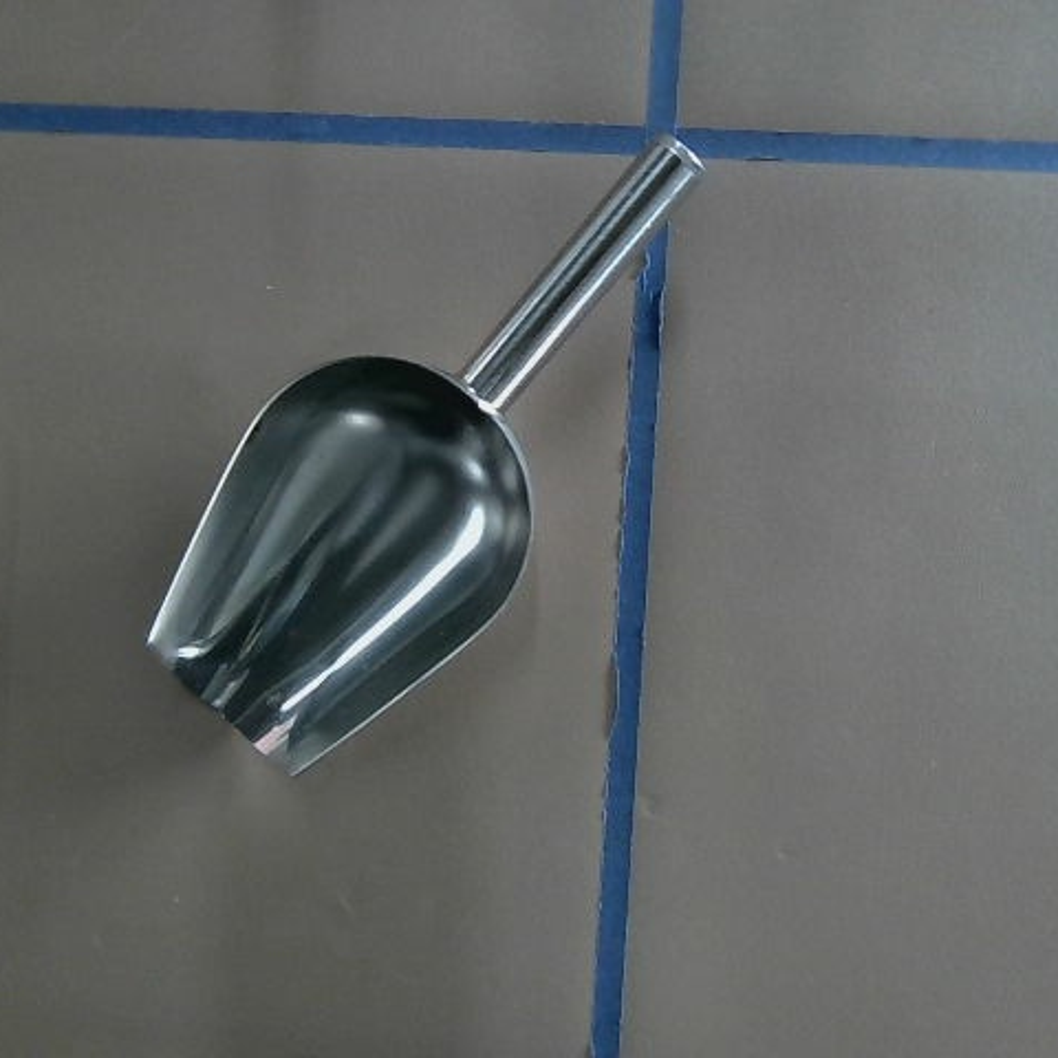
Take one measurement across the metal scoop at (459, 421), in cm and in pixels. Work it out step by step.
Actual size ≈ 24.1 cm
Edge pixels: (209, 703), (694, 157)
Size in pixels = sqrt((694 - 209)^2 + (703 - 157)^2) = 730 px
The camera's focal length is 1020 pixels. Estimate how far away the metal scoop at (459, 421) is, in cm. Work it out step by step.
Depth = focal length * actual size / size in pixels = 1020 * 24.1 / 730 = 33.7 cm
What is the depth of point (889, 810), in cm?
36.4
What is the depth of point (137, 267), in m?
0.37
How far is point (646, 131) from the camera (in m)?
0.36
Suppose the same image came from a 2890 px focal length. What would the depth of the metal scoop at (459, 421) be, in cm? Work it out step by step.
Depth = focal length * actual size / size in pixels = 2890 * 24.1 / 730 = 95.4 cm
